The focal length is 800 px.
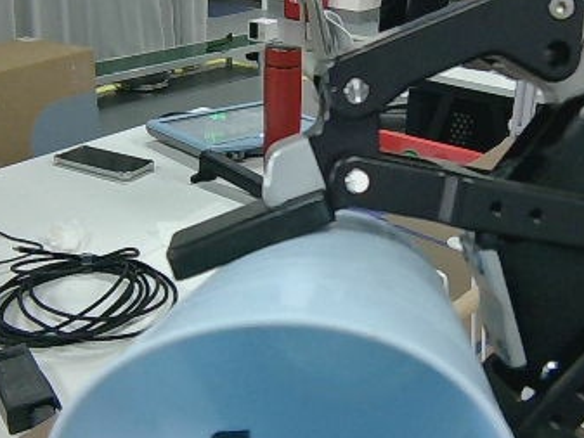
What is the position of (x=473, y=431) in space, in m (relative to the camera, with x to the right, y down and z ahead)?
(0.036, 0.042, 0.160)

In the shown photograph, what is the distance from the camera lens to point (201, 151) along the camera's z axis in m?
1.42

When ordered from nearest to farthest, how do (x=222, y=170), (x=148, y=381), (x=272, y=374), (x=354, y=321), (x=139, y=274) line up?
(x=354, y=321)
(x=148, y=381)
(x=272, y=374)
(x=139, y=274)
(x=222, y=170)

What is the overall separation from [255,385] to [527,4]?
105 mm

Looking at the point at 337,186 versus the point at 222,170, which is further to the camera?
the point at 222,170

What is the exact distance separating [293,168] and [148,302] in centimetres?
84.2

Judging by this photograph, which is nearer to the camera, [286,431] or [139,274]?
[286,431]

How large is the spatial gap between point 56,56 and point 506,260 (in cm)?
321.7

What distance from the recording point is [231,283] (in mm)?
151

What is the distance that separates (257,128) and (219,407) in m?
1.36

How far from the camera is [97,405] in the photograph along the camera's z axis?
152mm

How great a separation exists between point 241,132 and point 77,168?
0.30m

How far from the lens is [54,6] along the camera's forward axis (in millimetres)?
4021

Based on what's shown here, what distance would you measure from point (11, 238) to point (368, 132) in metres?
1.06

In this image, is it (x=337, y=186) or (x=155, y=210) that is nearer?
(x=337, y=186)

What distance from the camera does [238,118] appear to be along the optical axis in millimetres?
1575

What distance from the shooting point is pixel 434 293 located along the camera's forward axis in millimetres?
161

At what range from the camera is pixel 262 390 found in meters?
0.19

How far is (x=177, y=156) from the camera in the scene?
1464 mm

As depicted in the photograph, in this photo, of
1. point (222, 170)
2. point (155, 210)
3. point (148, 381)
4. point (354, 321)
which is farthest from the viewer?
point (222, 170)

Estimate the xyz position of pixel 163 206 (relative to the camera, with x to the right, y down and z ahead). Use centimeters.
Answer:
(-19.8, -1.9, 126.3)

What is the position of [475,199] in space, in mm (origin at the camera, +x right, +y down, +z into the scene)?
(39, -4, 171)

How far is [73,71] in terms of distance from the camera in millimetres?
3248
